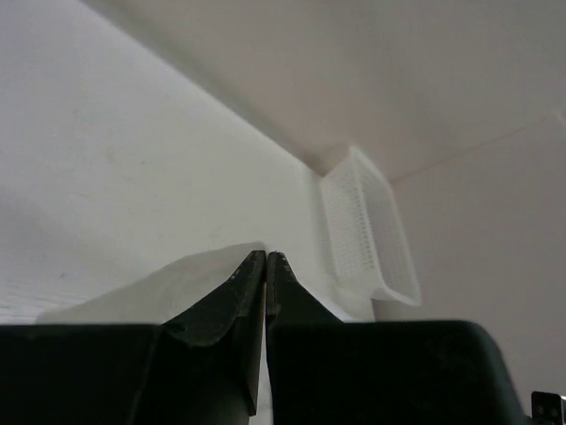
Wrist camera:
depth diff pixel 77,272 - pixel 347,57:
-11.0 inches
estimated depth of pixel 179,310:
16.6 inches
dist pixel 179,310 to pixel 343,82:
19.2 inches
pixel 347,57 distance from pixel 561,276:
23.4 inches
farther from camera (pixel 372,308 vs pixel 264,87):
Pixel 372,308
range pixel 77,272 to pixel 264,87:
18.1 inches
